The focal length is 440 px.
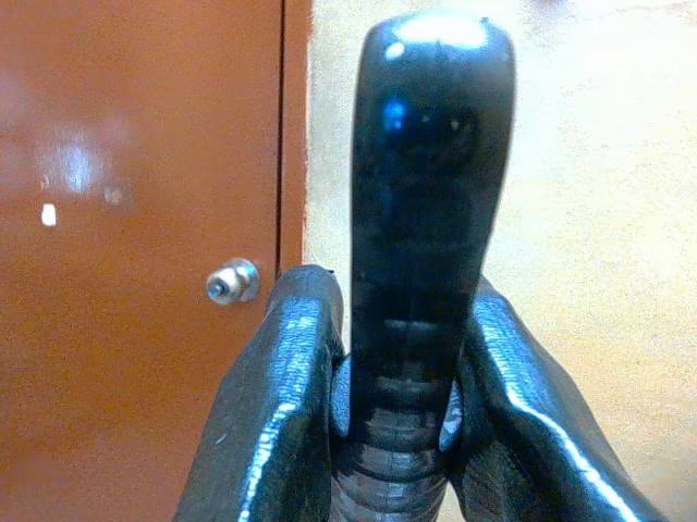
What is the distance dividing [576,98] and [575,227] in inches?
5.50

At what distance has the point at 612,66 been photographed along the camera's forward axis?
0.461 m

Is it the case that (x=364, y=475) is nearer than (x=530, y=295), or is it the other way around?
(x=364, y=475)

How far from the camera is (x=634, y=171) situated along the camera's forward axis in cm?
46.9

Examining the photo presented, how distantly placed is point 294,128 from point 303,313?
1.707 feet

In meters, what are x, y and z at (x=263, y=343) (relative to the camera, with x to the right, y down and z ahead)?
(-0.013, 0.013, 0.065)

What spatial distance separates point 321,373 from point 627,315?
0.515 meters

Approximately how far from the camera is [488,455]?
62 millimetres

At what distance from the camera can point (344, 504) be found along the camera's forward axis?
0.253 feet

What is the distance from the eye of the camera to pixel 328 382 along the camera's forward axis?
6.6 cm

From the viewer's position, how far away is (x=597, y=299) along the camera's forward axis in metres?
0.482

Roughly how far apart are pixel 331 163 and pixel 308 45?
14.9 cm

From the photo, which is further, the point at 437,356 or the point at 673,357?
the point at 673,357

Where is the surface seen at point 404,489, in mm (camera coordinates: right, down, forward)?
(9, 39, 72)

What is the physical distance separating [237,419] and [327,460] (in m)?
0.018

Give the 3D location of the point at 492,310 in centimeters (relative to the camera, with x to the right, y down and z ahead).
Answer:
(2.3, 0.9, 7.2)

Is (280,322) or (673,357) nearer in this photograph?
(280,322)

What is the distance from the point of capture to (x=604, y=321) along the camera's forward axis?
0.482 m

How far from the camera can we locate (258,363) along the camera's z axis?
62mm

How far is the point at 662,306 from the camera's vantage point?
1.531ft

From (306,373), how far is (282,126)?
1.733 ft
